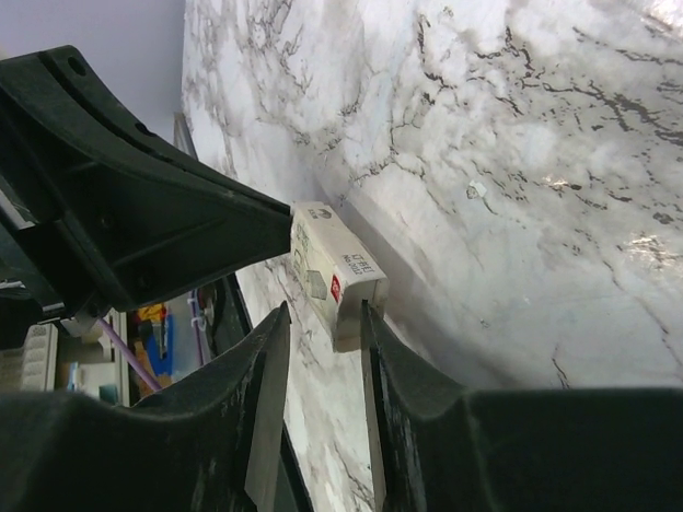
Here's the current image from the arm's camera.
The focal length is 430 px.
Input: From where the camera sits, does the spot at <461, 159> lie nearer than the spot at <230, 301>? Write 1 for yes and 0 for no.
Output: 1
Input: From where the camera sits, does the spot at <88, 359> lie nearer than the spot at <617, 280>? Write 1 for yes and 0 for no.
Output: 0
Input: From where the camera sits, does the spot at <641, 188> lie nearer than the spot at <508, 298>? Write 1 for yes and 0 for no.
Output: 1
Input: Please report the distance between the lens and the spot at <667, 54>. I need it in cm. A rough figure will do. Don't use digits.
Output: eight centimetres
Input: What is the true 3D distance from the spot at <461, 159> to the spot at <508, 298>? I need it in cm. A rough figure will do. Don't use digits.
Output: four centimetres
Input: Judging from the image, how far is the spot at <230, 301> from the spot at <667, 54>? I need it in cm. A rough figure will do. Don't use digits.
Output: thirty-eight centimetres
